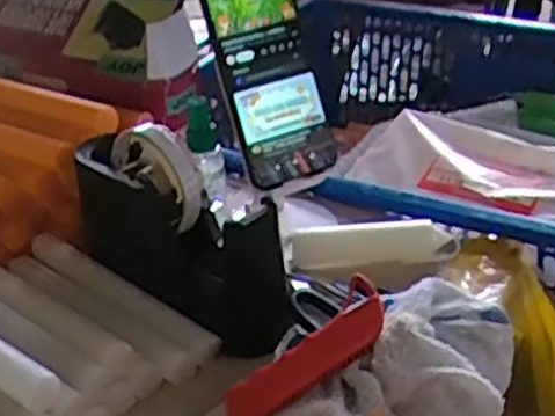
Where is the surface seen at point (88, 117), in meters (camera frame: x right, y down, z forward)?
(-0.145, -0.070, 0.631)

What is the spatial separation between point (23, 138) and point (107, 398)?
0.784 feet

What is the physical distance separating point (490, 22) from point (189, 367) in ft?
2.106

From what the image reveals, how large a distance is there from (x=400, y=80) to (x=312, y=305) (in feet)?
2.154

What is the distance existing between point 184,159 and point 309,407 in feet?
0.605

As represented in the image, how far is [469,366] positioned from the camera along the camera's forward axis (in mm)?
505

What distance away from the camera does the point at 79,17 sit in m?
0.766

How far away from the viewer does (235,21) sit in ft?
2.002

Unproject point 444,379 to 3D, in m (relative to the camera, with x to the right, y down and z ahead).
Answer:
(0.097, 0.100, 0.483)

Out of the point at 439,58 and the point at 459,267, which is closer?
the point at 459,267

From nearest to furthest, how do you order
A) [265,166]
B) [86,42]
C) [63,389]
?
[63,389] → [265,166] → [86,42]

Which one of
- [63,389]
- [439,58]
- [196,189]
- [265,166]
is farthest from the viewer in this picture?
[439,58]

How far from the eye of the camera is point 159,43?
2.230 feet

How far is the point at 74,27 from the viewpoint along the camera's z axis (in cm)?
76.2

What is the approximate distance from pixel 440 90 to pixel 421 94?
4.2cm

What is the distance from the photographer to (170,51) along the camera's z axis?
0.697 metres

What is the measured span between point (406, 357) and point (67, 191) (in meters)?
0.301

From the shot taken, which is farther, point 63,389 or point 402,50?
point 402,50

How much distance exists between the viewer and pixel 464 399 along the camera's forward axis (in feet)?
1.577

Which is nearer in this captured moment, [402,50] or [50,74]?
[50,74]

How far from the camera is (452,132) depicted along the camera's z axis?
851mm

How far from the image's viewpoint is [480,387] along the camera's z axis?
497 mm

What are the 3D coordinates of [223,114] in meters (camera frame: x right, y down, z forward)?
(-0.041, -0.070, 0.612)
